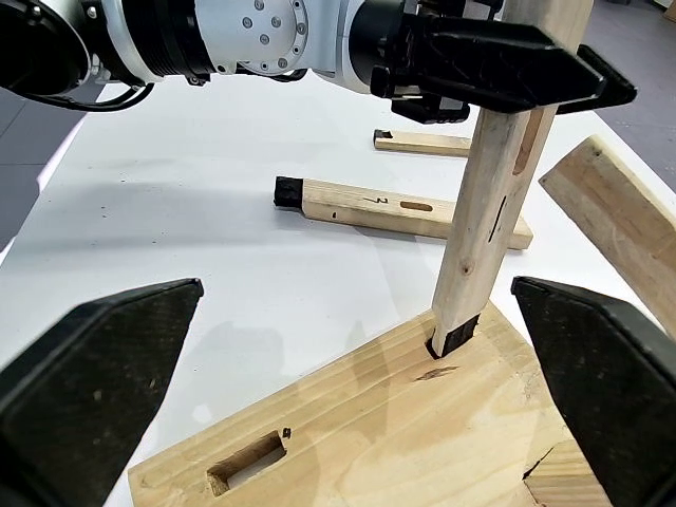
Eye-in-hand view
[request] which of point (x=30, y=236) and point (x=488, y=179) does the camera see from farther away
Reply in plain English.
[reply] Looks like point (x=30, y=236).
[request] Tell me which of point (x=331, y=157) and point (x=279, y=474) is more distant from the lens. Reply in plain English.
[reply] Point (x=331, y=157) is further away.
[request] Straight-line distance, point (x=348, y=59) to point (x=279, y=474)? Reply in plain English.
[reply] 246 mm or so.
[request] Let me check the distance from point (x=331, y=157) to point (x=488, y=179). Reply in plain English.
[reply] approx 249 mm
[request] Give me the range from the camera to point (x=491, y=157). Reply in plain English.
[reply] It's roughly 147 mm from the lens.
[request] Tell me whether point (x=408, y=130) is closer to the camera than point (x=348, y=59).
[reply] no
